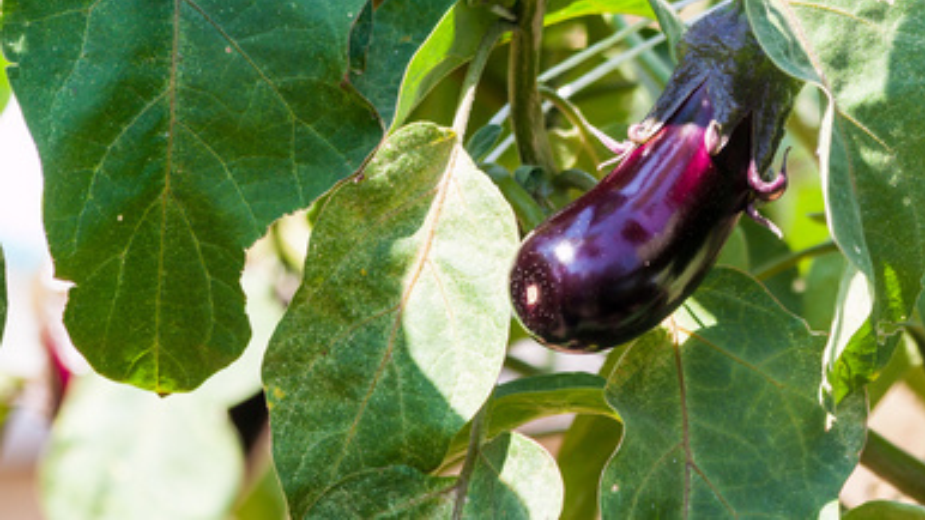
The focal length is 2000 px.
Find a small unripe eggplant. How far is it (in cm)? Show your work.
Position in the image: (660, 200)
Endpoints: (549, 346), (765, 58)
Size in the image = √((765 - 549)² + (346 - 58)²) = 360 px
Real size ≈ 10.8 cm
Distance = focal length × real size / size in the image = 2000 × 10.8 / 360 = 60.0 cm
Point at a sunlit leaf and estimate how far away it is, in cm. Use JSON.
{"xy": [861, 92], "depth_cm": 59.6}
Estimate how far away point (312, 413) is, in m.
0.613
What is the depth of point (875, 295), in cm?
59.6
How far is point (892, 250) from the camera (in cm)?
60.7
